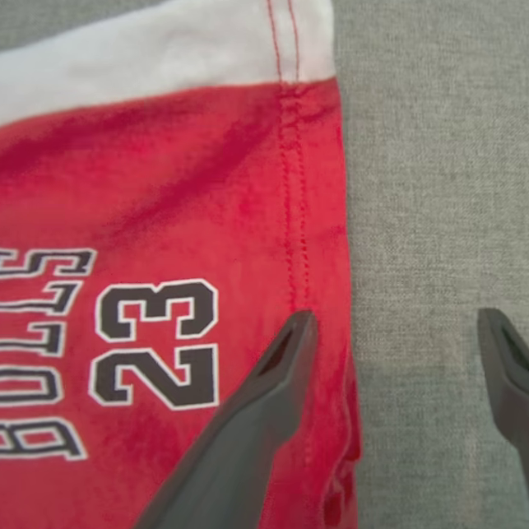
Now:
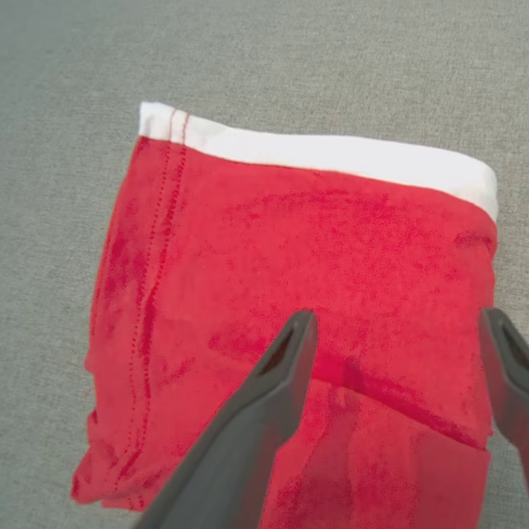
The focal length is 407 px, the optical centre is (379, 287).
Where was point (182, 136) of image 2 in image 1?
out of view
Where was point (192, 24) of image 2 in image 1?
out of view
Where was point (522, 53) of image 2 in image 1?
out of view
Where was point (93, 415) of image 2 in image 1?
out of view
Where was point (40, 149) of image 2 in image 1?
out of view
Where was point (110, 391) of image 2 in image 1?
out of view
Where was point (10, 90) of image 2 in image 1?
out of view
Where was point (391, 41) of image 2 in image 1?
out of view
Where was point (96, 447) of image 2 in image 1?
out of view
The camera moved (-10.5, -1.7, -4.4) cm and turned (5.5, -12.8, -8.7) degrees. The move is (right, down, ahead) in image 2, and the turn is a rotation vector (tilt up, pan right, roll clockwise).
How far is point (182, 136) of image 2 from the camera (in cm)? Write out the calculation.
In image 1: out of view, so can't triangulate
Estimated depth ≈ 16.1 cm
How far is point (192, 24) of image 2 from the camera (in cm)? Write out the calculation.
In image 1: out of view, so can't triangulate
Estimated depth ≈ 28.1 cm
